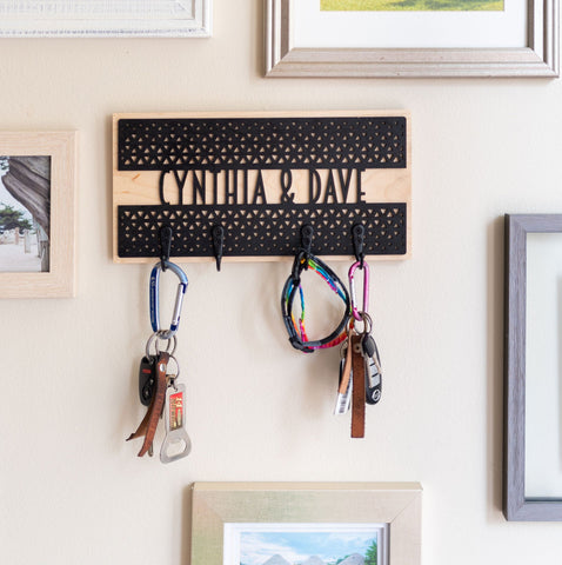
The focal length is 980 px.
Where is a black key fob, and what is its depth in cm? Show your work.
Position in the image: (373, 379)
Endpoints: (372, 403), (375, 350)
Size in the image = sqrt((375 - 372)^2 + (403 - 350)^2) = 53 px
True size ≈ 5.3 cm
Depth = focal length * true size / size in the image = 980 * 5.3 / 53 = 98.0 cm
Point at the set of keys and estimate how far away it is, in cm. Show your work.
Position in the image: (162, 379)
Endpoints: (162, 462), (165, 261)
Size in the image = sqrt((165 - 162)^2 + (462 - 261)^2) = 201 px
True size ≈ 20.5 cm
Depth = focal length * true size / size in the image = 980 * 20.5 / 201 = 100.0 cm
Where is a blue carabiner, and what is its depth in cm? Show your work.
Position in the image: (158, 299)
Endpoints: (165, 338), (168, 261)
Size in the image = sqrt((168 - 165)^2 + (338 - 261)^2) = 77 px
True size ≈ 7.8 cm
Depth = focal length * true size / size in the image = 980 * 7.8 / 77 = 99.3 cm
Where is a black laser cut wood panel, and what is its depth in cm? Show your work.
Position in the image: (261, 183)
Endpoints: (115, 185), (409, 180)
Size in the image = sqrt((409 - 115)^2 + (185 - 180)^2) = 294 px
True size ≈ 30.3 cm
Depth = focal length * true size / size in the image = 980 * 30.3 / 294 = 101.0 cm
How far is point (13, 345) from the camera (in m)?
1.030
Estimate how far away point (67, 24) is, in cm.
101.4
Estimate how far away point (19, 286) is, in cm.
101.2
